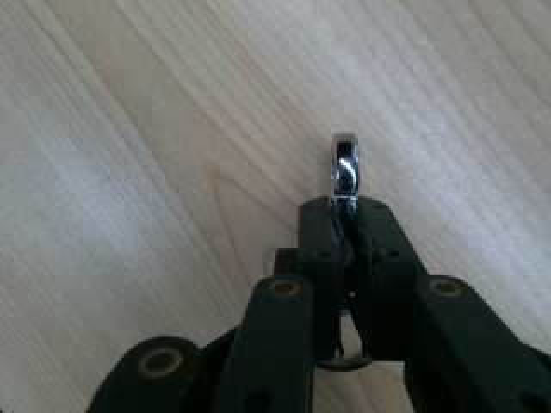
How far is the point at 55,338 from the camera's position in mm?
123

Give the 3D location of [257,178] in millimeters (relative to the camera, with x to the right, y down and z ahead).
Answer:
(-5, -9, 115)

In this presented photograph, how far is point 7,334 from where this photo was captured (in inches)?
4.93

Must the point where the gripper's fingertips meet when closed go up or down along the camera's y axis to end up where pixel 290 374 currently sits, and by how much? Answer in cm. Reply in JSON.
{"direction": "down", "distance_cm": 1.6}

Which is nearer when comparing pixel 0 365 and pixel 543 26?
pixel 543 26

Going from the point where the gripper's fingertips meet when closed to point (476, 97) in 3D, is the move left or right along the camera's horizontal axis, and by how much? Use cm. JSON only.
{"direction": "right", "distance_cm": 4.1}

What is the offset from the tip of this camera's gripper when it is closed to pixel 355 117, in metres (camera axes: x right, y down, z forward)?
(0.005, -0.033, 0.001)

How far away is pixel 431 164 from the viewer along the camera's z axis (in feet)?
0.36

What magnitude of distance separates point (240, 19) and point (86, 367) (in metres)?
0.12

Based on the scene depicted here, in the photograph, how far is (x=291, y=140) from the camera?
0.375 feet

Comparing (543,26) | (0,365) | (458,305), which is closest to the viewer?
(458,305)

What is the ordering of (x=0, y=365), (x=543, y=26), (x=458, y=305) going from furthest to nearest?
(x=0, y=365)
(x=543, y=26)
(x=458, y=305)

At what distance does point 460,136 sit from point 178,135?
8.6cm

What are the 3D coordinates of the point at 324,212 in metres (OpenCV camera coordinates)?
(0.012, 0.001, 0.089)

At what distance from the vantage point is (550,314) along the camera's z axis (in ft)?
0.34

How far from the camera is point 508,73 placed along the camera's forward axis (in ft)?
0.35

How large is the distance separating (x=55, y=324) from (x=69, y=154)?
2.11 inches

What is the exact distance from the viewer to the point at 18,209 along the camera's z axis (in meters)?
0.12

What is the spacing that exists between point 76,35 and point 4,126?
37mm

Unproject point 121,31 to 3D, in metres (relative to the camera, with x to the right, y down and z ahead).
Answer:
(-0.048, -0.054, 0.121)

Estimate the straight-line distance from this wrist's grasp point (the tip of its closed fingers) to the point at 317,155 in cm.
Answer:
2.3

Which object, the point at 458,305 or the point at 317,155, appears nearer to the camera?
the point at 458,305

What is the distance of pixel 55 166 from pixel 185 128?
4.3 cm

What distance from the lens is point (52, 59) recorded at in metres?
0.12

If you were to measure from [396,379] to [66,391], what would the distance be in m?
0.10

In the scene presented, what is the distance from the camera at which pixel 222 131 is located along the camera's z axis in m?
0.12
